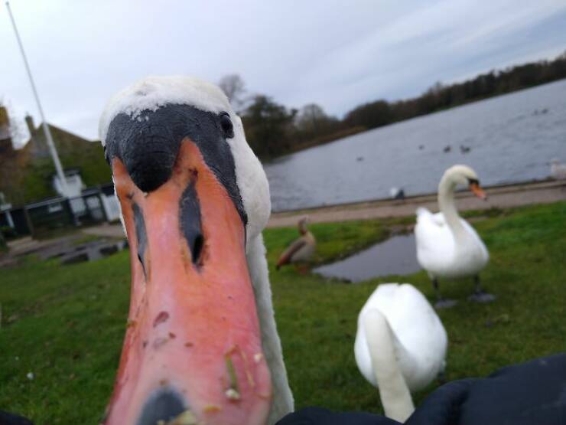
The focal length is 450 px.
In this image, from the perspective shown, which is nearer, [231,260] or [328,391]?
[231,260]

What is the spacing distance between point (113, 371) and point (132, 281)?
382 cm

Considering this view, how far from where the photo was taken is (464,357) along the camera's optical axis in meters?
3.85

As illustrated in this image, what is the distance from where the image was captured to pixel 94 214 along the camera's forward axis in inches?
1053

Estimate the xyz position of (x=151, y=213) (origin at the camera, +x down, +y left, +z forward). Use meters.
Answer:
(0.00, 0.33, 1.12)

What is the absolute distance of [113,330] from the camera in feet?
18.3

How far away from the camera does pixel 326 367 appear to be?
3.98 metres

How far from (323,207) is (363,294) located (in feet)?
32.1

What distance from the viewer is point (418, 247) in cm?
554

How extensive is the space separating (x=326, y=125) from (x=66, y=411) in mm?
67082

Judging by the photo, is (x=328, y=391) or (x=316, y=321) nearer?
(x=328, y=391)

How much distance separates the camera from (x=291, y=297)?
20.7 feet

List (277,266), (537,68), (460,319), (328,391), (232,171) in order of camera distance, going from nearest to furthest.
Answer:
(232,171)
(328,391)
(460,319)
(277,266)
(537,68)

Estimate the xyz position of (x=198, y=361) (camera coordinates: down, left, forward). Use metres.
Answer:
(0.27, 0.16, 0.83)

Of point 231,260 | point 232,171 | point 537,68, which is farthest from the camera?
point 537,68

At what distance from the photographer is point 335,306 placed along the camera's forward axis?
551cm

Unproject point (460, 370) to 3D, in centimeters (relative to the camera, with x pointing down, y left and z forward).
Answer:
(131, -148, 373)

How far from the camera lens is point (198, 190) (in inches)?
47.1

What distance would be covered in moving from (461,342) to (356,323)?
3.70 ft

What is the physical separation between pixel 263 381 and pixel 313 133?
6848cm

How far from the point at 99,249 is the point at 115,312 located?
8.92 meters

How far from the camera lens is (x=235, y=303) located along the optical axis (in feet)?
3.18

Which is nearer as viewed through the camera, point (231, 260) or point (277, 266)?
point (231, 260)
